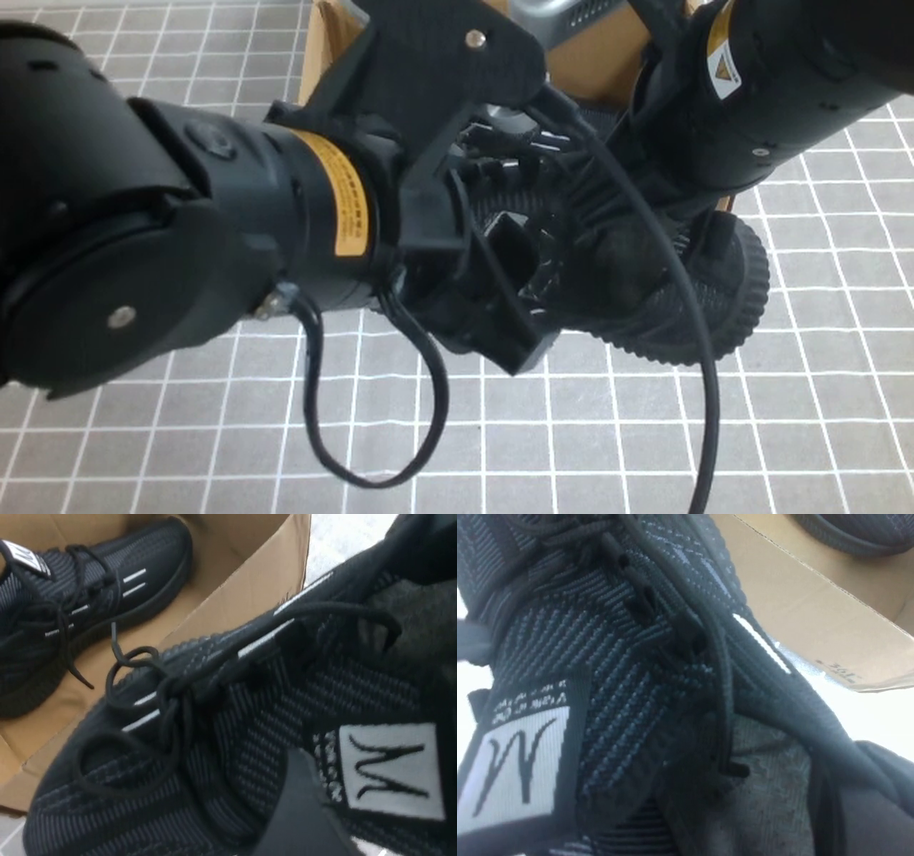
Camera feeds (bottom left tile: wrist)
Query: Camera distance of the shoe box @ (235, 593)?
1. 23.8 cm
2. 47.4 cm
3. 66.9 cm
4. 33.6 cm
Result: 4.
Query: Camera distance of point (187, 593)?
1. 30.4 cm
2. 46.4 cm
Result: 2.
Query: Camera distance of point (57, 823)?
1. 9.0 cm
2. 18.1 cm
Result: 2.
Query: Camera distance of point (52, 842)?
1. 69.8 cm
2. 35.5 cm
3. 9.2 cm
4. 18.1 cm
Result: 4.
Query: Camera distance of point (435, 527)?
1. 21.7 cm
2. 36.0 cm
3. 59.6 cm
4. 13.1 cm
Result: 4.
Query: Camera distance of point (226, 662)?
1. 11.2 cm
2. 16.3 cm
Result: 2.
